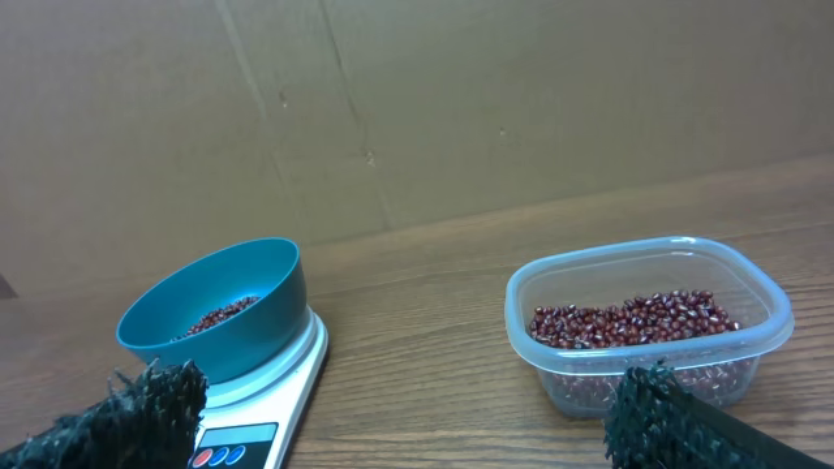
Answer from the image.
Distance of the blue bowl near (x=250, y=269) from the lens? No need to be exact.
Roughly 18 inches.

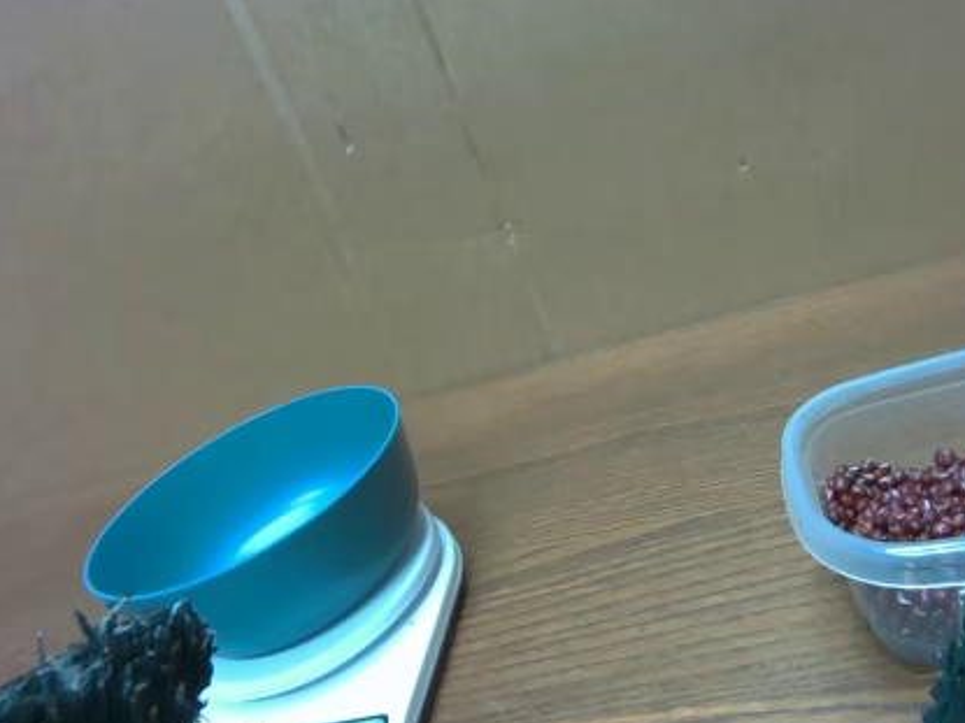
Distance of the white scale near (x=312, y=717) from the lens? No need to be exact.
Roughly 13 inches.

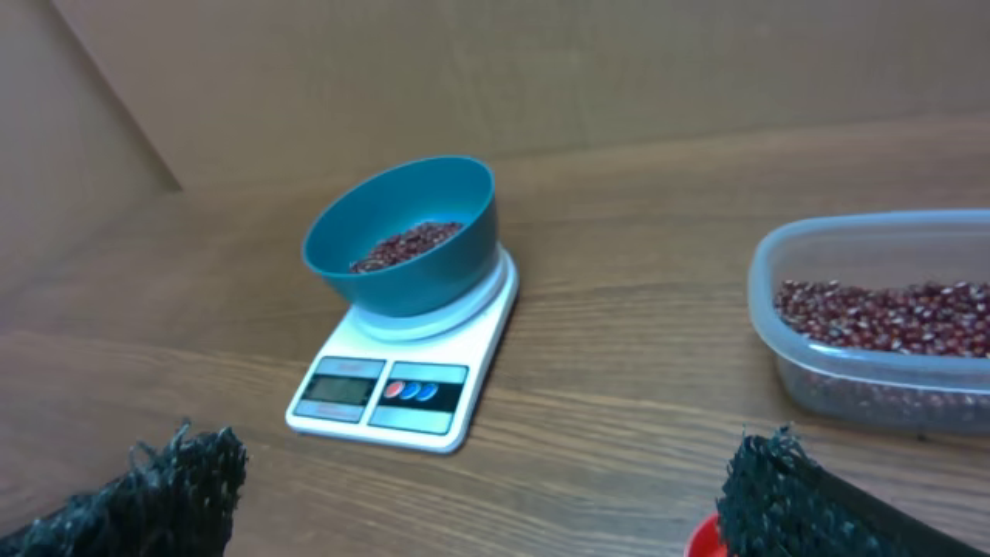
Distance of the bowl near (x=438, y=187) from the lens? No need to be exact.
Roughly 19 inches.

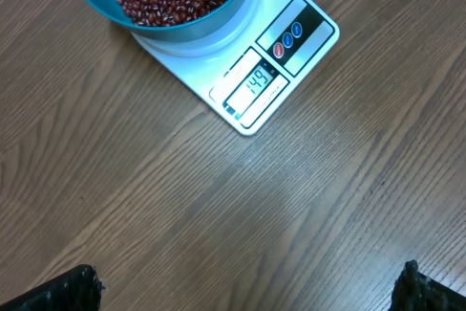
Distance of the scale near (x=243, y=66) from the lens? No need to be exact.
Roughly 13 inches.

